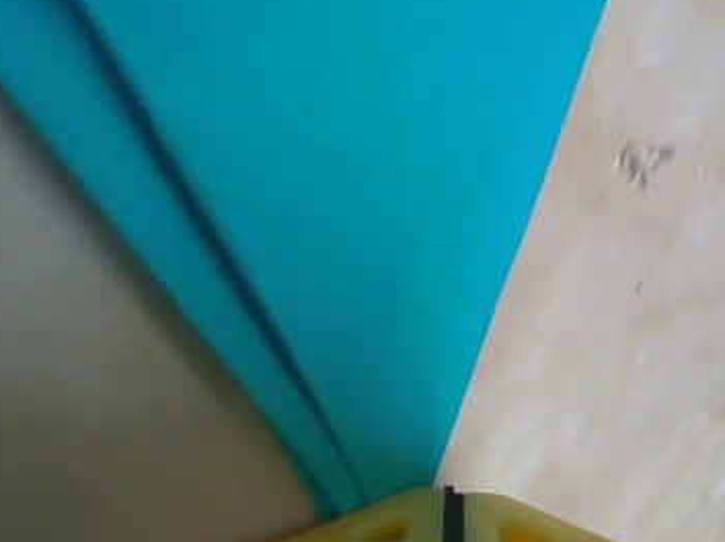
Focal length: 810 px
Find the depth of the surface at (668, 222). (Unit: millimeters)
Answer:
110
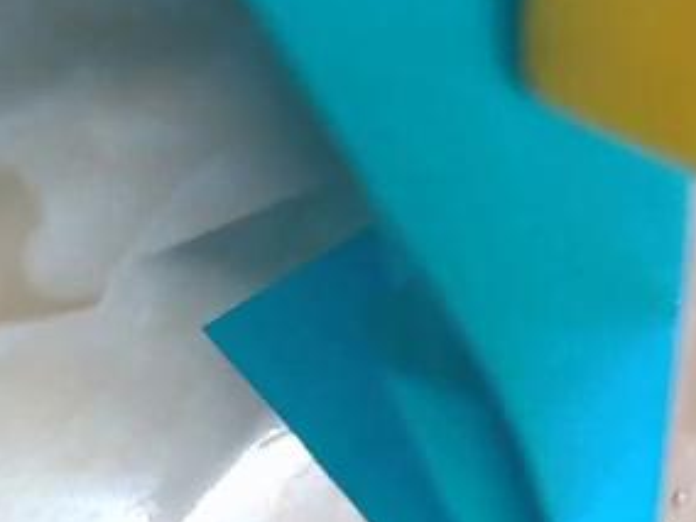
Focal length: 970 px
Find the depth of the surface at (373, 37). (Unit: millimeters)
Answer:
96
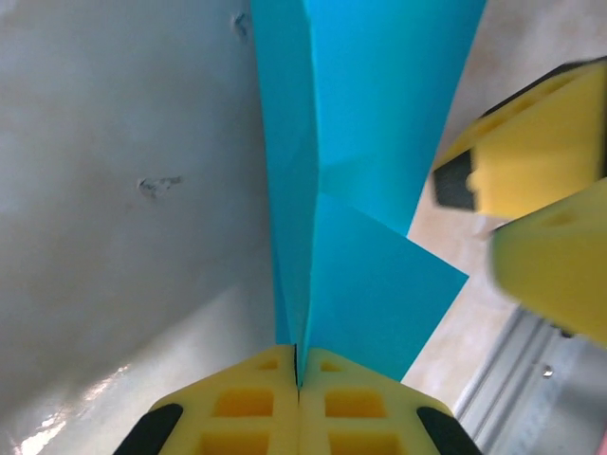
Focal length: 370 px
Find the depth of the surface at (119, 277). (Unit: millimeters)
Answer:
97
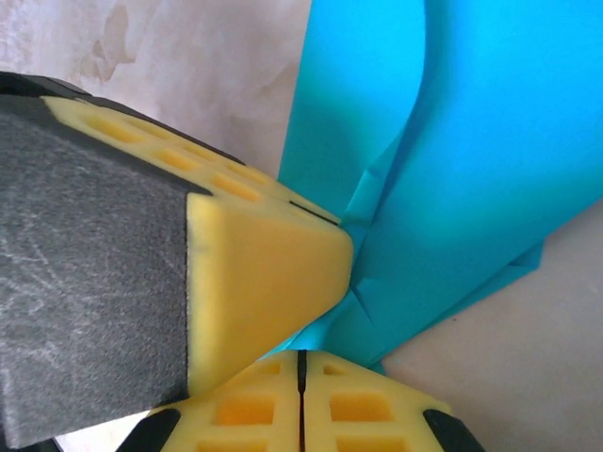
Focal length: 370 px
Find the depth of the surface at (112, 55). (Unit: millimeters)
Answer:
164
